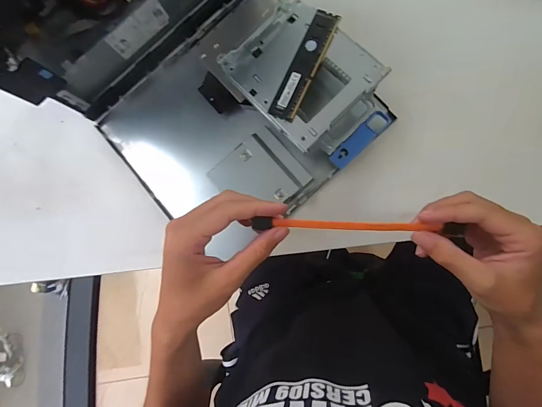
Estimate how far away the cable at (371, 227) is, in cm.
27.6
